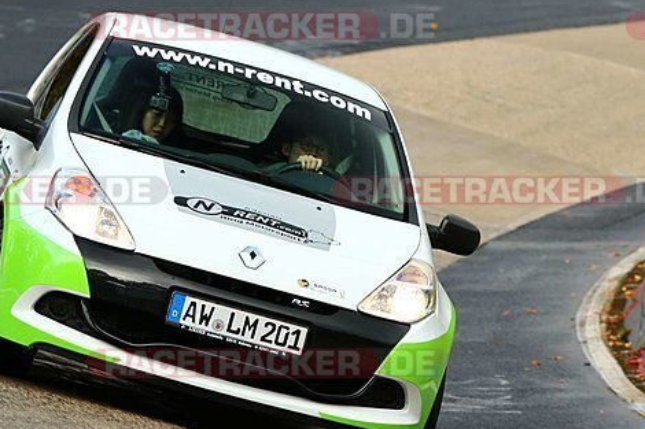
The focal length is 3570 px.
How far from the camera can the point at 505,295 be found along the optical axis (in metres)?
24.4

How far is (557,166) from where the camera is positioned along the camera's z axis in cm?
3080

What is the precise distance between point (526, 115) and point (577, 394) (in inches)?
527

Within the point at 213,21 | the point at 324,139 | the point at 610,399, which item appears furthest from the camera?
the point at 213,21

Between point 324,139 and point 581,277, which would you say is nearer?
point 324,139

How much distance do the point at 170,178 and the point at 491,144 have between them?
1665 centimetres

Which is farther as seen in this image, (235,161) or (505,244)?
(505,244)

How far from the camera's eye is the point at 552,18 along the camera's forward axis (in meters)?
41.2

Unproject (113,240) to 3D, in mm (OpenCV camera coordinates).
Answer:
(-819, 102, 13965)

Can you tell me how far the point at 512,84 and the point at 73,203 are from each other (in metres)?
21.0

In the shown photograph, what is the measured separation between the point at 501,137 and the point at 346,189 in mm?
16077

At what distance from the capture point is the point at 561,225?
28.3m

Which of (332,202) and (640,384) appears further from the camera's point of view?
(640,384)

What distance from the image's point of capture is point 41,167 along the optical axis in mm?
14921

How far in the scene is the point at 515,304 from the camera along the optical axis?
24023 millimetres

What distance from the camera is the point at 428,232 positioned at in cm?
1624

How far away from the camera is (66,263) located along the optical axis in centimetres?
1390

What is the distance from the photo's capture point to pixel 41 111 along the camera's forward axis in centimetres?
1681

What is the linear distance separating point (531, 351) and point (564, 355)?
0.20m

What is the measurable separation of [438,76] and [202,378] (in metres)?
21.3

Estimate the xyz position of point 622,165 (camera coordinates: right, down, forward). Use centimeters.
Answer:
(265, -44, 3160)

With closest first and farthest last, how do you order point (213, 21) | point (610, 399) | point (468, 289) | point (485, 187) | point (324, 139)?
point (324, 139), point (610, 399), point (468, 289), point (485, 187), point (213, 21)

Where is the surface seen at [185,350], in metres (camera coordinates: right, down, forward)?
(-0.53, 0.53, 13.81)
